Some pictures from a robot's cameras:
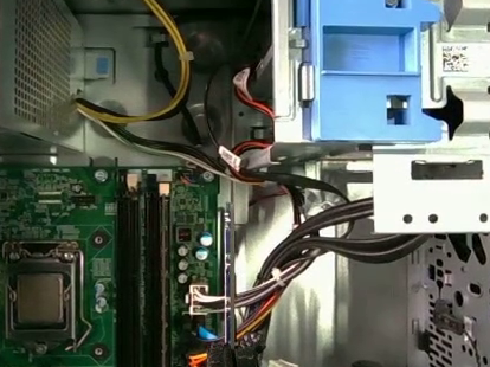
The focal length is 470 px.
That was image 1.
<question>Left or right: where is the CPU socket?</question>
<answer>left</answer>
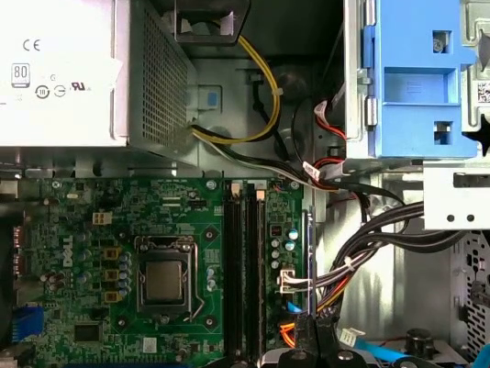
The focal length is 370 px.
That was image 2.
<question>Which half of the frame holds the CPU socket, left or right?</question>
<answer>left</answer>
